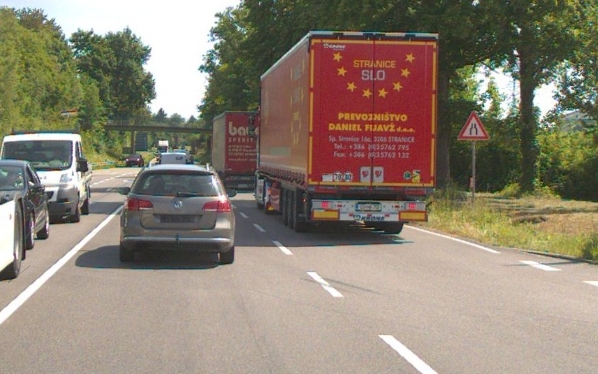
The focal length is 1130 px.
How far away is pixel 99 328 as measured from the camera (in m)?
10.3

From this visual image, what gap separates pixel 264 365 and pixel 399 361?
1127mm

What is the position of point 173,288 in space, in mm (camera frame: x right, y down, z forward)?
(-1540, 1187, 13842)

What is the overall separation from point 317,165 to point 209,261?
15.7 feet

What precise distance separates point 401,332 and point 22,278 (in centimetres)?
592

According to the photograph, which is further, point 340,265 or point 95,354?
point 340,265

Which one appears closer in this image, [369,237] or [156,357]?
[156,357]

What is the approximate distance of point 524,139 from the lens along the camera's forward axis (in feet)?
161

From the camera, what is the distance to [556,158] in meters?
53.3

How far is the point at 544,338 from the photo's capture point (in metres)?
10.5

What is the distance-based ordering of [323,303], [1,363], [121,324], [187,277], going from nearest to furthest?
1. [1,363]
2. [121,324]
3. [323,303]
4. [187,277]

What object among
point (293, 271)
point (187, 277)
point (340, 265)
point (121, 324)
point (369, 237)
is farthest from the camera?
point (369, 237)

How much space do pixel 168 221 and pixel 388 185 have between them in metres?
7.04

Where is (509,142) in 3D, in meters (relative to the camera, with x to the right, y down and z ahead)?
(8.92, -1.79, 48.72)

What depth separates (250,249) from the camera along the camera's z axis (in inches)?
799

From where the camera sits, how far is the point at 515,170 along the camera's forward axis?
181ft

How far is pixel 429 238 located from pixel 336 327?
13325 millimetres

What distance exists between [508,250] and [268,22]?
43.4m

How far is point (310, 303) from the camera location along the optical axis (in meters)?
12.6

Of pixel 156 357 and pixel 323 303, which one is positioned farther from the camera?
pixel 323 303

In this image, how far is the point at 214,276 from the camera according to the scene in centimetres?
1541

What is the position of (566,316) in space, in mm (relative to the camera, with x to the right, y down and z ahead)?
(2816, 1294, 12169)

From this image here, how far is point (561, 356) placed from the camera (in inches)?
370
